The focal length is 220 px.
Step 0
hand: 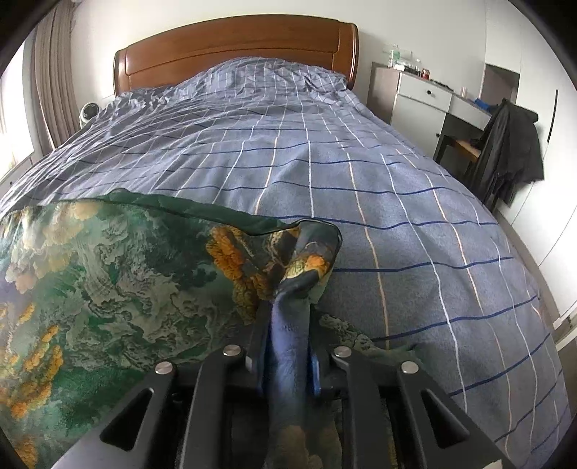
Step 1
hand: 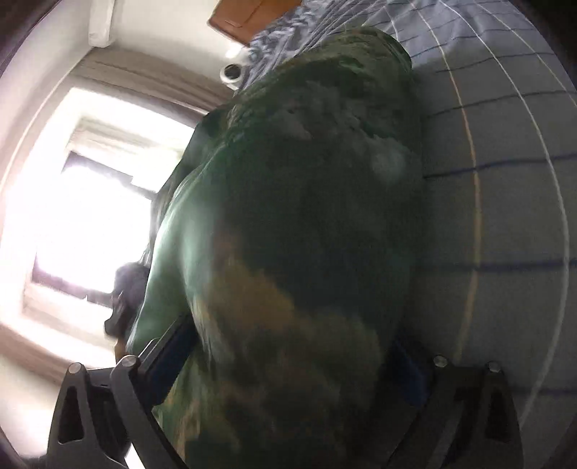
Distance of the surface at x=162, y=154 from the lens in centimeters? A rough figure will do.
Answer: about 231 centimeters
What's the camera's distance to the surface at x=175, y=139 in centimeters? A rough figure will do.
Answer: about 210 centimeters
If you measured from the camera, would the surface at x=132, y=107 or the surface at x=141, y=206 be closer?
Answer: the surface at x=132, y=107
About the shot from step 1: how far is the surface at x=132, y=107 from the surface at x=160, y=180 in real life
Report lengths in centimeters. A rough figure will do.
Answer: about 108 centimeters
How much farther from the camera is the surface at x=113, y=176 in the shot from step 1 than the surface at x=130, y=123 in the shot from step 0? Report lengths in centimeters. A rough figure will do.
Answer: 139 centimeters
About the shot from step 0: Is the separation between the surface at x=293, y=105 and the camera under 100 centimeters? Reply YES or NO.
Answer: YES
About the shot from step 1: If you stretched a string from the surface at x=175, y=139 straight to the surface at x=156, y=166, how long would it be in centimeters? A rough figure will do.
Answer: about 48 centimeters
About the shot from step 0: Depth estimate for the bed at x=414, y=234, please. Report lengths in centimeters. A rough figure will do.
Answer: about 18 centimeters
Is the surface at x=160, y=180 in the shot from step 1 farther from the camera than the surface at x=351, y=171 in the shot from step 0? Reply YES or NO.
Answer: YES
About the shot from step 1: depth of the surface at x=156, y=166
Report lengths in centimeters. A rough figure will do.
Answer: about 234 centimeters
